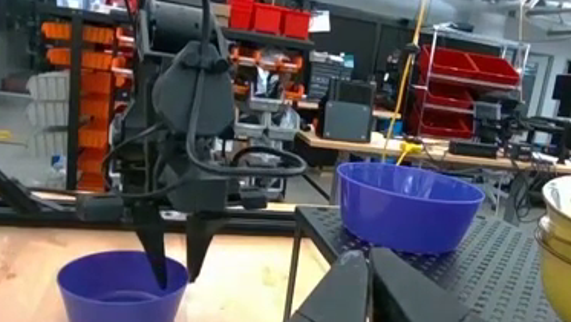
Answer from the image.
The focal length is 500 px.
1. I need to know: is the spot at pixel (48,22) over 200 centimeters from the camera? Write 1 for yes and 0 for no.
1
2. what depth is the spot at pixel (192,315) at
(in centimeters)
49.7 centimeters from the camera.
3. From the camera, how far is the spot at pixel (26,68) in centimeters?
Looks like 488.2 centimeters.
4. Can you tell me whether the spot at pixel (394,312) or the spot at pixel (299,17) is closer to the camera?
Should be the spot at pixel (394,312).
